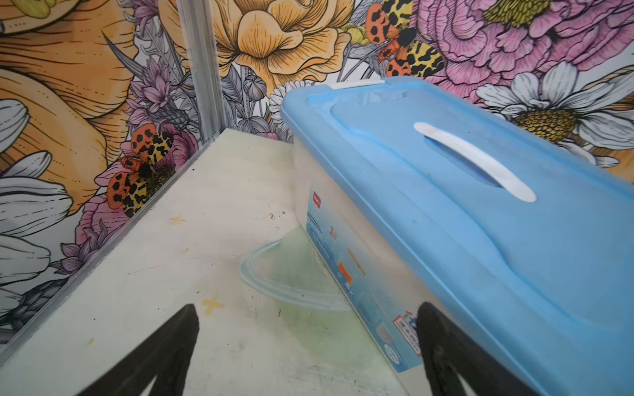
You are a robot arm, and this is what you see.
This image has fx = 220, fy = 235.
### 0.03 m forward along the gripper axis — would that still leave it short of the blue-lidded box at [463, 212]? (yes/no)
yes

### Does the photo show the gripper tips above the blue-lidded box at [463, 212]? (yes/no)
no

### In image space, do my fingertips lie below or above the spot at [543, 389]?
above

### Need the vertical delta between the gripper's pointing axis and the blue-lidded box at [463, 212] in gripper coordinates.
0.007 m up

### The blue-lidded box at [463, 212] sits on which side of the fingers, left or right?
right

